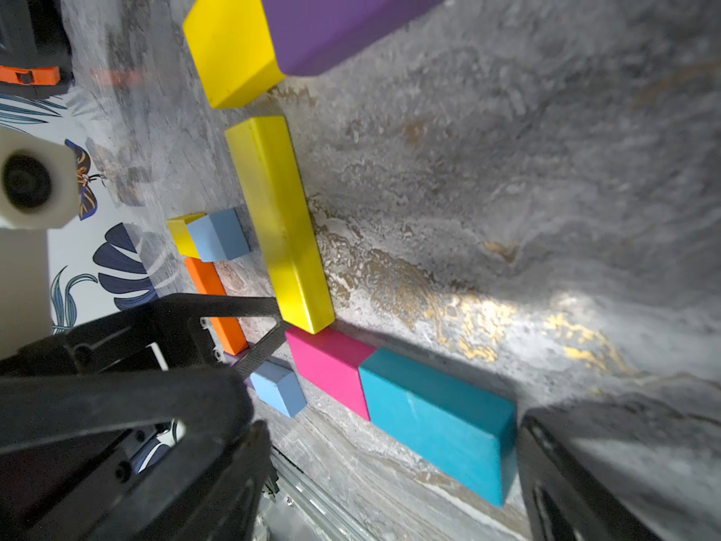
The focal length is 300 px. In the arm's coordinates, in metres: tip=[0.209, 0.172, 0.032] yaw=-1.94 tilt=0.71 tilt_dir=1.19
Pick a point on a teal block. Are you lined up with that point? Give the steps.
Teal block: pixel (453, 421)
Going straight down, the gripper lands at: (424, 408)
Offset right in the picture: about 0.011 m
Offset up in the picture: about 0.003 m
Picture right, in the arm's axes = (cos(yaw), sin(yaw)) = (cos(-1.94), sin(-1.94)) = (-0.361, -0.933)
Picture up, in the arm's axes = (-sin(yaw), cos(yaw)) = (0.933, -0.361)
Move = offset right * picture right + offset up * picture up = 0.011 * (-0.361, -0.933) + 0.003 * (0.933, -0.361) = (-0.001, -0.011) m
Goal = tip + move = (0.209, 0.172) + (-0.001, -0.011) = (0.208, 0.161) m
Length of the move = sqrt((-0.001)^2 + (-0.011)^2) = 0.011 m
Lined up (within 0.02 m)? 0.011 < 0.02, so yes
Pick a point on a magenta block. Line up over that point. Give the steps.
Magenta block: pixel (330, 355)
Going straight down, the gripper lands at: (424, 408)
Offset right in the picture: about -0.052 m
Offset up in the picture: about -0.007 m, ignoring height (the point only appears above the landing spot because of the viewpoint)
Picture right, in the arm's axes = (cos(yaw), sin(yaw)) = (cos(-1.94), sin(-1.94)) = (-0.361, -0.933)
Picture up, in the arm's axes = (-sin(yaw), cos(yaw)) = (0.933, -0.361)
Move = offset right * picture right + offset up * picture up = -0.052 * (-0.361, -0.933) + (-0.007) * (0.933, -0.361) = (0.012, 0.051) m
Goal = tip + move = (0.209, 0.172) + (0.012, 0.051) = (0.221, 0.223) m
Length of the move = sqrt(0.012^2 + 0.051^2) = 0.052 m
Lined up before the move (within 0.02 m)? 0.052 >= 0.02, so no
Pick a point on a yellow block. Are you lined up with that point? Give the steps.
Yellow block: pixel (261, 145)
Going straight down, the gripper lands at: (424, 408)
Offset right in the picture: about -0.082 m
Offset up in the picture: about 0.074 m
Picture right, in the arm's axes = (cos(yaw), sin(yaw)) = (cos(-1.94), sin(-1.94)) = (-0.361, -0.933)
Picture up, in the arm's axes = (-sin(yaw), cos(yaw)) = (0.933, -0.361)
Move = offset right * picture right + offset up * picture up = -0.082 * (-0.361, -0.933) + 0.074 * (0.933, -0.361) = (0.099, 0.050) m
Goal = tip + move = (0.209, 0.172) + (0.099, 0.050) = (0.308, 0.222) m
Length of the move = sqrt(0.099^2 + 0.050^2) = 0.111 m
Lined up (within 0.02 m)? 0.111 >= 0.02, so no
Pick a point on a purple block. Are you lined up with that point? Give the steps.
Purple block: pixel (321, 30)
Going straight down, the gripper lands at: (424, 408)
Offset right in the picture: about -0.035 m
Offset up in the picture: about 0.103 m
Picture right, in the arm's axes = (cos(yaw), sin(yaw)) = (cos(-1.94), sin(-1.94)) = (-0.361, -0.933)
Picture up, in the arm's axes = (-sin(yaw), cos(yaw)) = (0.933, -0.361)
Move = offset right * picture right + offset up * picture up = -0.035 * (-0.361, -0.933) + 0.103 * (0.933, -0.361) = (0.109, -0.005) m
Goal = tip + move = (0.209, 0.172) + (0.109, -0.005) = (0.318, 0.167) m
Length of the move = sqrt(0.109^2 + (-0.005)^2) = 0.109 m
Lined up (within 0.02 m)? 0.109 >= 0.02, so no
